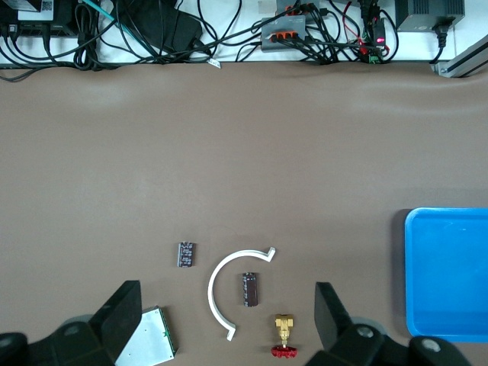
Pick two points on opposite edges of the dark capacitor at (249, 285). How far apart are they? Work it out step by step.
Real size ≈ 6.6 cm
Edge pixels: (249, 272), (250, 306)
Size in the image = sqrt((250 - 249)^2 + (306 - 272)^2) = 34 px
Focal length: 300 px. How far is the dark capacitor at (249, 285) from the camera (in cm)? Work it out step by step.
Distance = focal length * real size / size in the image = 300 * 6.6 / 34 = 58.2 cm
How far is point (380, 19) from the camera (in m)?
0.64
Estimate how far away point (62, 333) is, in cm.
10.4
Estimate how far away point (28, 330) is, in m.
0.59
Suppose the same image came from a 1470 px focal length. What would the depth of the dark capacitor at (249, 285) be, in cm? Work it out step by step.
Distance = focal length * real size / size in the image = 1470 * 6.6 / 34 = 285.4 cm
